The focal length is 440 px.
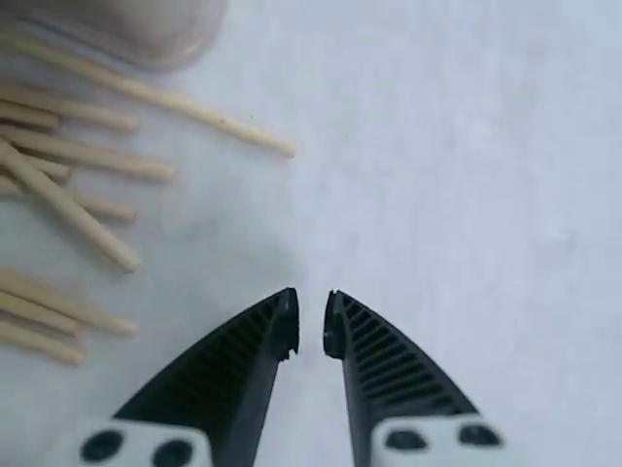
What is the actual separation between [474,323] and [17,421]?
167 mm

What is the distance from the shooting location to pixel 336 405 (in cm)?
16.7

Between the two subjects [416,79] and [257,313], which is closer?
[257,313]

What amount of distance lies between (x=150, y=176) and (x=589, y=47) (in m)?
0.180

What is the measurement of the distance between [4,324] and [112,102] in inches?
3.17

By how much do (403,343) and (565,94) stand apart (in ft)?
0.432

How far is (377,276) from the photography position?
164mm

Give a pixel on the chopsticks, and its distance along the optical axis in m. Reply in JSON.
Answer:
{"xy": [68, 165], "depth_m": 0.149}

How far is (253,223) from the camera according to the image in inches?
6.29

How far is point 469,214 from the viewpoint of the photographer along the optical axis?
16.9 cm

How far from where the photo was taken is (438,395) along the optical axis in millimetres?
90

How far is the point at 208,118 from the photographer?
6.15 inches

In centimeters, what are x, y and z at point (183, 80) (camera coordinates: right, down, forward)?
(-4.9, -5.4, 15.5)

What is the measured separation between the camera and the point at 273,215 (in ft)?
0.528

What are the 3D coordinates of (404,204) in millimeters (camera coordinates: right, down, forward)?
(31, -11, 164)

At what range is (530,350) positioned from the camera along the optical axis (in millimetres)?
176
